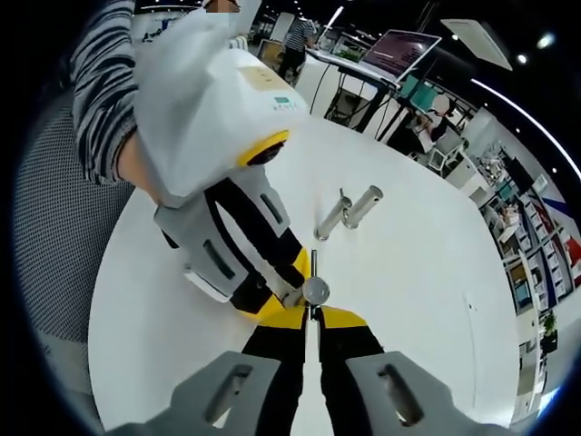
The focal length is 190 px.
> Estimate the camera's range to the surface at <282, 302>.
Approximately 162 mm
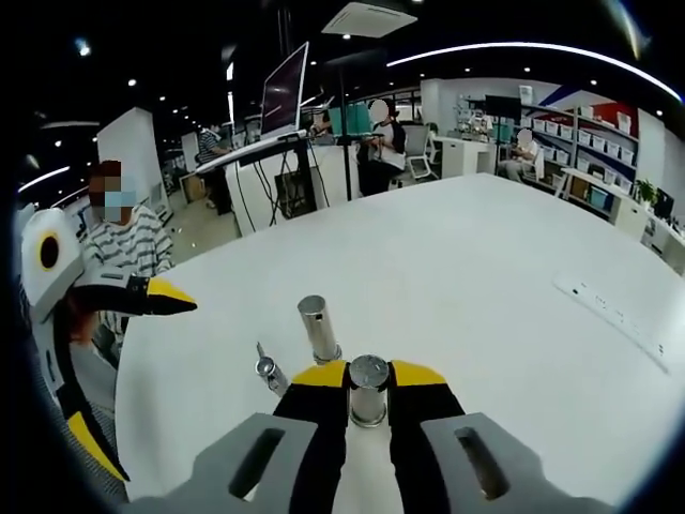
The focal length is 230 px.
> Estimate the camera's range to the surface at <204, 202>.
Approximately 3861 mm
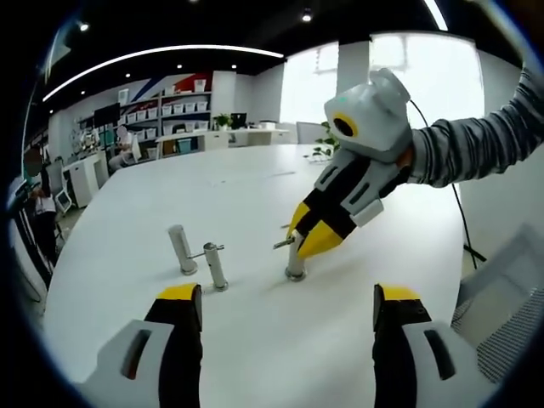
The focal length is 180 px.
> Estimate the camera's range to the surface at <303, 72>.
Approximately 3141 mm
